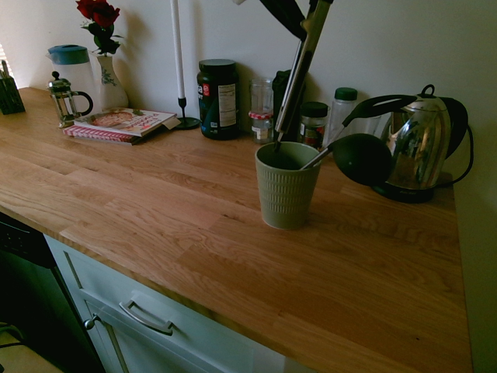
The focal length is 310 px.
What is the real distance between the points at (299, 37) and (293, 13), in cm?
3.8
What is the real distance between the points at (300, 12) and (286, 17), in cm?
2.4
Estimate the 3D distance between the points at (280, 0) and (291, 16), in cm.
2.8
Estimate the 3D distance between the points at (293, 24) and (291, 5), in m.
0.026
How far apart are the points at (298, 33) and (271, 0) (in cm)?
6.3
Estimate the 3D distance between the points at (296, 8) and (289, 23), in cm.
2.3
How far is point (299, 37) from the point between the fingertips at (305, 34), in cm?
1.2
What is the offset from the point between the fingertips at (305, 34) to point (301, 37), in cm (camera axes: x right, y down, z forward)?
-0.7, 0.8, -0.7
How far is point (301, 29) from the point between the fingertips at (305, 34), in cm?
1.6
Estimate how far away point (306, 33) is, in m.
0.478
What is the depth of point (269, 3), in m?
0.457
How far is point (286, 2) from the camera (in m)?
0.444
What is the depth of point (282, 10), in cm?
44.9
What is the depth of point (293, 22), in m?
0.461
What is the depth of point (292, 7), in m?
0.451
